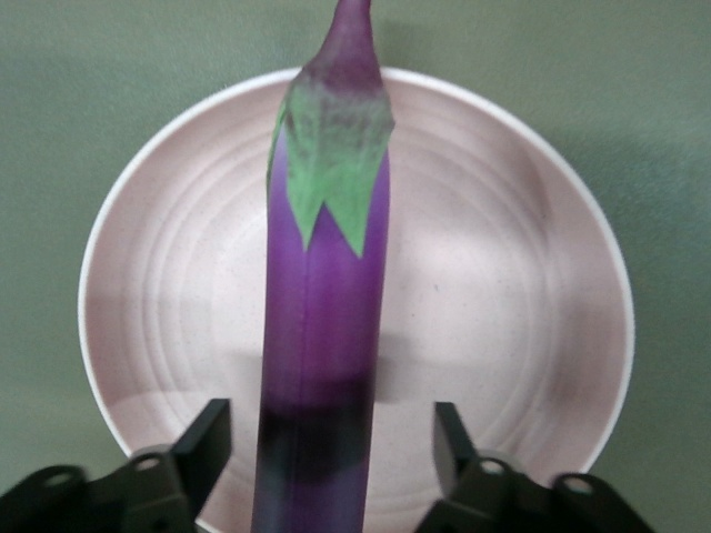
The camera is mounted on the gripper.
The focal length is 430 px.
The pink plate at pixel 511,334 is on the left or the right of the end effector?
right
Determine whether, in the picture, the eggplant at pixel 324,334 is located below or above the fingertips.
above
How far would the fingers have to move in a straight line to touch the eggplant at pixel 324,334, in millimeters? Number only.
62
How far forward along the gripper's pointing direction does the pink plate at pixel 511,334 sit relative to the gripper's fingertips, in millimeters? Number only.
7
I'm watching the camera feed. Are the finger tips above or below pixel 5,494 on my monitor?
above
